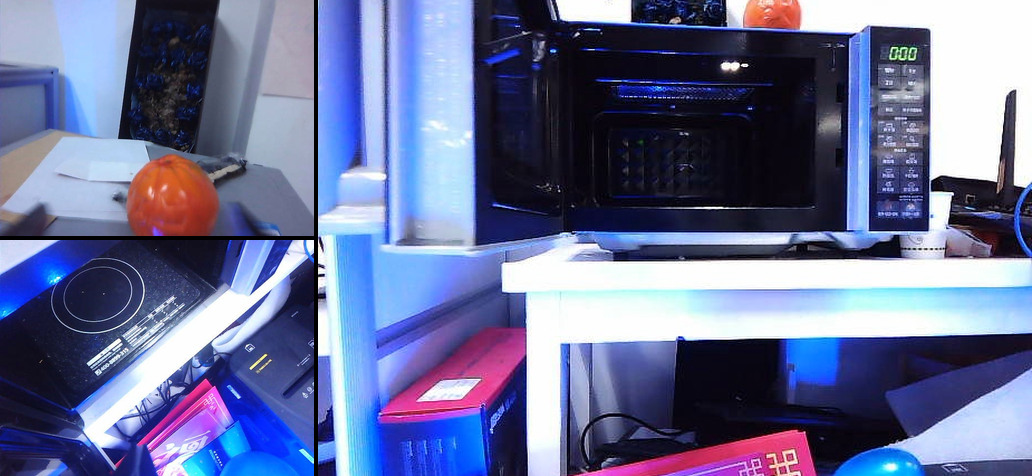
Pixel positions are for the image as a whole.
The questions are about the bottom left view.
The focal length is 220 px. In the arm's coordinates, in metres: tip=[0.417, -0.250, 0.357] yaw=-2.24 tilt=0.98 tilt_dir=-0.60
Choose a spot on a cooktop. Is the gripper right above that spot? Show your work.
Cooktop: at (97, 313)
Spot straight below the gripper: (169, 464)
Gap right in the image ~ -0.117 m
Gap up in the image ~ 0.221 m
Image right, in the arm's axes = (cos(yaw), sin(yaw)) = (cos(-2.24), sin(-2.24)) = (-0.620, -0.784)
Image up, in the arm's axes = (-sin(yaw), cos(yaw)) = (0.784, -0.620)
Move = gap right * image right + gap up * image up = -0.117 * (-0.620, -0.784) + 0.221 * (0.784, -0.620) = (0.246, -0.045) m
New position = tip + move = (0.417, -0.250) + (0.246, -0.045) = (0.663, -0.295) m
Length of the move = sqrt(0.246**2 + (-0.045)**2) = 0.250 m
Lined up (within 0.02 m)? 0.250 >= 0.02, so no
